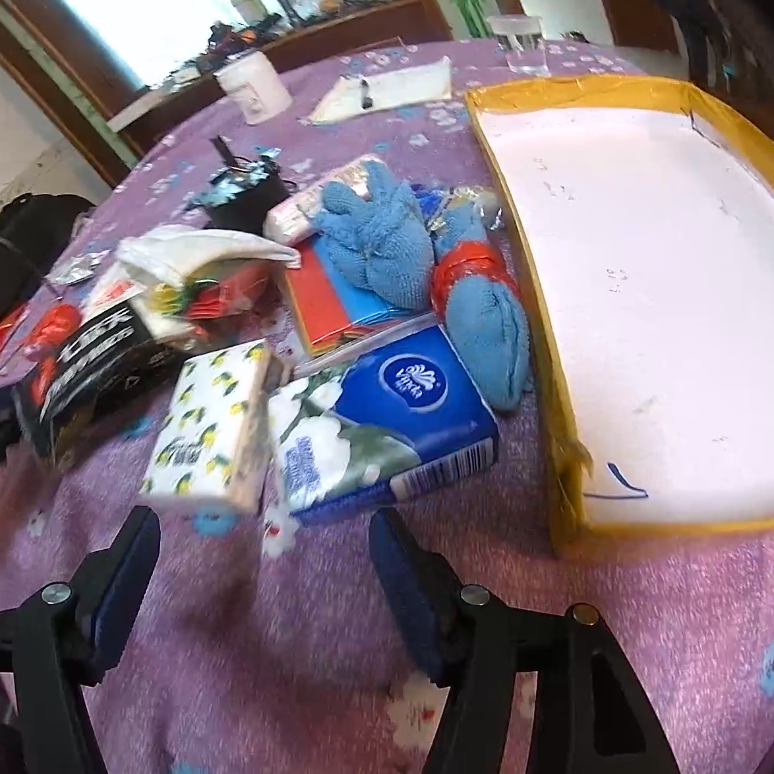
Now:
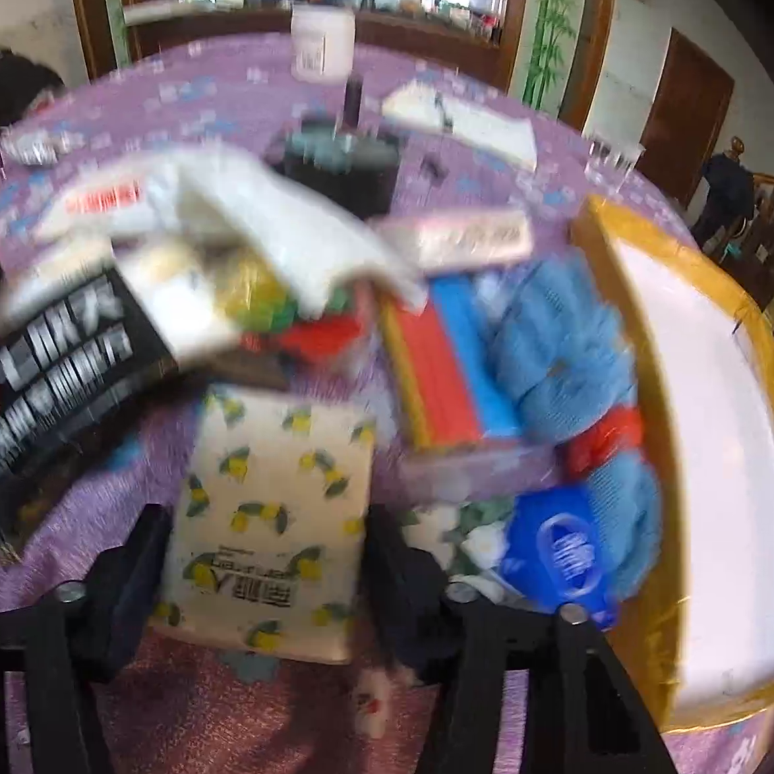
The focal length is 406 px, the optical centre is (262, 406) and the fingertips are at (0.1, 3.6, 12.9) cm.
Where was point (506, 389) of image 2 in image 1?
[359, 286]
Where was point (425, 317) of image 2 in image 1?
[306, 265]
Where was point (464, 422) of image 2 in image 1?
[335, 321]
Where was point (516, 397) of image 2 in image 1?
[367, 287]
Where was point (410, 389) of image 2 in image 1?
[298, 316]
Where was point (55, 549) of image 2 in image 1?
[104, 489]
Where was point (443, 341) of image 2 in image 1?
[318, 275]
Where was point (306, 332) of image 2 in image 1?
[200, 306]
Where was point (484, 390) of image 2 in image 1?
[351, 293]
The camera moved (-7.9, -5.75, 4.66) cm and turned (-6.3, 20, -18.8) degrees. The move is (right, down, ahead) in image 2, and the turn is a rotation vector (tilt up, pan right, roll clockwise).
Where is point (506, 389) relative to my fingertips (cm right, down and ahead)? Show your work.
Match in image 1: (359, 286)
Lens distortion: too large to triangulate
Estimated depth ≈ 11.8 cm
Right of the camera ≈ 8.2 cm
Down from the camera ≈ -0.6 cm
Offset = (right, down, depth) − fingertips = (8.2, -0.6, 11.8) − (0.1, 3.6, 12.9) = (8.1, -4.2, -1.1) cm
Would closing now pinch that exact spot? no
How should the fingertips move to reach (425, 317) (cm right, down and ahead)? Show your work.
Match in image 1: (306, 265)
Lens distortion: small
Corrected for the turn = (306, 265) rotated by (6.3, -20, 18.8) degrees = (217, 212)
Disparity in x = 217 − 425 = -208 px
Pixels from centre = 217 − 262 = -45 px
Depth = (focal length × move right − pixels from centre × move ahead) / disparity = (406 × (-7.9) − (-45) × 4.66) / (-208) = (-3207.4 − (-209.7)) / (-208) = -2997.7 / (-208) = 14.4 cm
Right of the camera ≈ 6.3 cm
Down from the camera ≈ -3.4 cm
Offset = (right, down, depth) − fingertips = (6.3, -3.4, 14.4) − (0.1, 3.6, 12.9) = (6.2, -7.0, 1.5) cm
Would closing now pinch that exact spot? no
